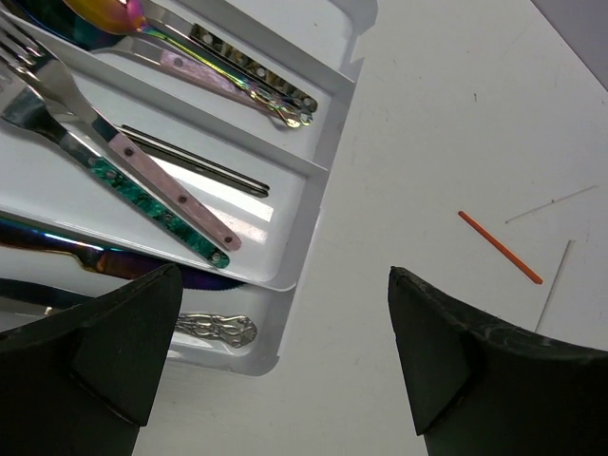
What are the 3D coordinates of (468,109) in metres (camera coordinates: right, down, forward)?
(0.199, -0.141, 0.427)

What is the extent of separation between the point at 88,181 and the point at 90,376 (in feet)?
0.646

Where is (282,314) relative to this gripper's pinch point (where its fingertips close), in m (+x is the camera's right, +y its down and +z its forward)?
(-0.006, 0.047, 0.136)

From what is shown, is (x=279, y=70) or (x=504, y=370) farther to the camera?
(x=279, y=70)

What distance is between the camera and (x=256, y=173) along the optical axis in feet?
0.996

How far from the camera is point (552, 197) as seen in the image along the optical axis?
515 mm

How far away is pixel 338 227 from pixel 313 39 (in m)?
0.168

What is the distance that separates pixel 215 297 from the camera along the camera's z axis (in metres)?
0.291

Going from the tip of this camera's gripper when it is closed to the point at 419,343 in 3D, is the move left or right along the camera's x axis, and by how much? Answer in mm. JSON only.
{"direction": "right", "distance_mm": 41}

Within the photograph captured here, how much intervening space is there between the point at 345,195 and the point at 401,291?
22.9 centimetres

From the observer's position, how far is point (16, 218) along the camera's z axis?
0.744ft

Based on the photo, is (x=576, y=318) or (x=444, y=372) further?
(x=576, y=318)

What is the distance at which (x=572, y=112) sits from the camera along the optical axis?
532 mm

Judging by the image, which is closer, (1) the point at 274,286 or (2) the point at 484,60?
(1) the point at 274,286

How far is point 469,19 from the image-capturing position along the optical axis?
0.423m

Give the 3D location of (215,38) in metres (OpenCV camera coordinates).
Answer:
(-0.061, -0.143, 0.274)

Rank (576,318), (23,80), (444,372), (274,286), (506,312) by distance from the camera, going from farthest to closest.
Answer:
1. (576,318)
2. (506,312)
3. (274,286)
4. (23,80)
5. (444,372)

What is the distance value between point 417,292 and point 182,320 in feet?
0.693

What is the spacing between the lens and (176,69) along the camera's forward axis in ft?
0.871

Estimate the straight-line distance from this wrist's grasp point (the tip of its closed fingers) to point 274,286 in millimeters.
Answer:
148

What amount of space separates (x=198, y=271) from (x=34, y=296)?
0.341 ft

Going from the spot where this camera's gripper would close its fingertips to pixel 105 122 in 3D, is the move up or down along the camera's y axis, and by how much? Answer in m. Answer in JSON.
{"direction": "up", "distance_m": 0.087}

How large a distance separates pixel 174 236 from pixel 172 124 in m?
0.081

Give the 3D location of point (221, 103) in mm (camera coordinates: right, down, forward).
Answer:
(-58, -99, 288)

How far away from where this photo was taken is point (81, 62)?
0.235 m

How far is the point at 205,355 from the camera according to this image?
29.0 centimetres

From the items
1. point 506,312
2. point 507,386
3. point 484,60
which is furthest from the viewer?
point 506,312
